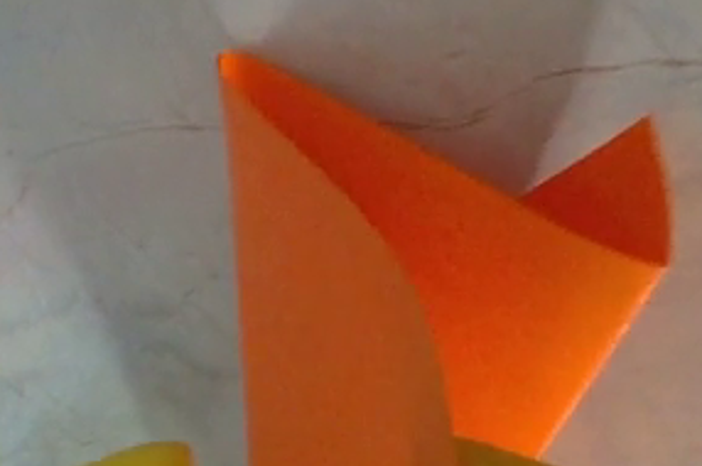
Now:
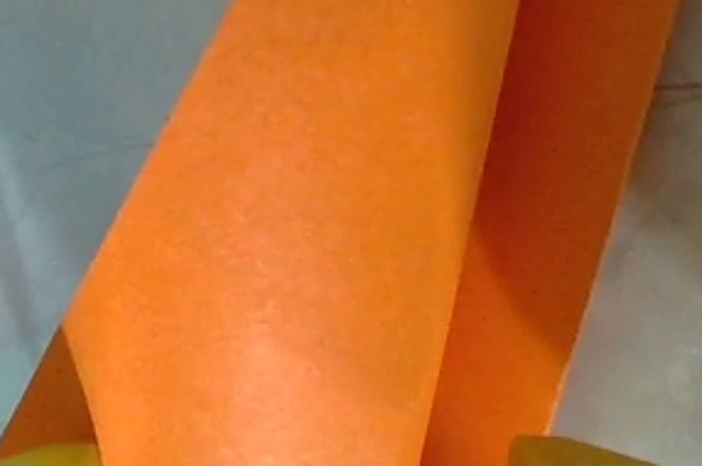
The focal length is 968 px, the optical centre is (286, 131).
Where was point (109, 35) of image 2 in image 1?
[92, 24]
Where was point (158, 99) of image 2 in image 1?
[154, 85]
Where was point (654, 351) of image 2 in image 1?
[692, 303]
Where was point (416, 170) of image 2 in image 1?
moved
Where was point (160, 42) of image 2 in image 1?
[150, 30]
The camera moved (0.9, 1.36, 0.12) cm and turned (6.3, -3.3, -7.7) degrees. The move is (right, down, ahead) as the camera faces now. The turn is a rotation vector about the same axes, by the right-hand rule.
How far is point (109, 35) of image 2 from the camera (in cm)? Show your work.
Same point in image 1: (92, 24)
Lens distortion: small
Without the rotation = (92, 24) rotated by (-6.3, 3.3, 7.7) degrees = (159, 110)
Disparity in y = 110 − 35 = 75 px
Pixels from centre = 110 − 131 = -21 px
Depth = (focal length × move down − pixels from centre × move ahead) / disparity = (968 × 1.36 − (-21) × 0.12) / 75 = (1316.48 − (-2.52)) / 75 = 1319 / 75 = 17.6 cm
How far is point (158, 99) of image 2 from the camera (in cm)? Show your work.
Same point in image 1: (154, 85)
Lens distortion: small
Without the rotation = (154, 85) rotated by (-6.3, 3.3, 7.7) degrees = (210, 178)
Disparity in y = 178 − 99 = 79 px
Pixels from centre = 178 − 131 = 47 px
Depth = (focal length × move down − pixels from centre × move ahead) / disparity = (968 × 1.36 − 47 × 0.12) / 79 = (1316.48 − 5.64) / 79 = 1310.84 / 79 = 16.6 cm
